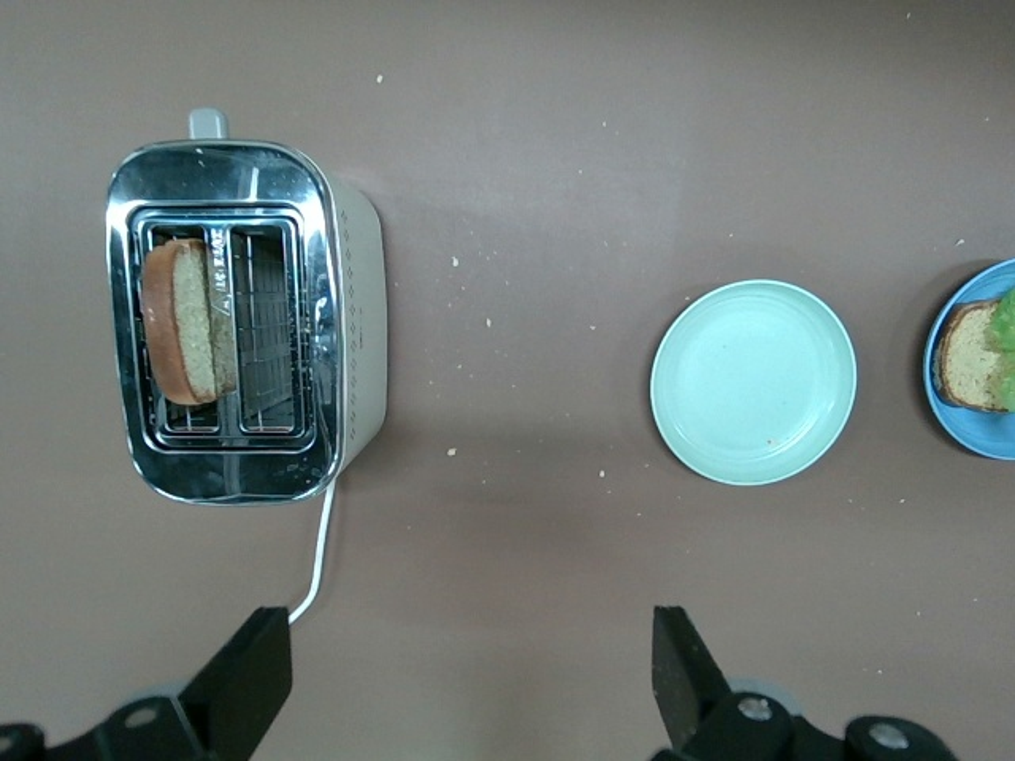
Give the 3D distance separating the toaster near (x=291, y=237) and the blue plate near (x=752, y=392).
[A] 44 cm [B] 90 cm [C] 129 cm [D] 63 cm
[A]
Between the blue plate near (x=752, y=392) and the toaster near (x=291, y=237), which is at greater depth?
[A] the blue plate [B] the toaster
[A]
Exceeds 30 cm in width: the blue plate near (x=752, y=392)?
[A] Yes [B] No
[B]
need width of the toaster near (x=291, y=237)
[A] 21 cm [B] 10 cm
[A]
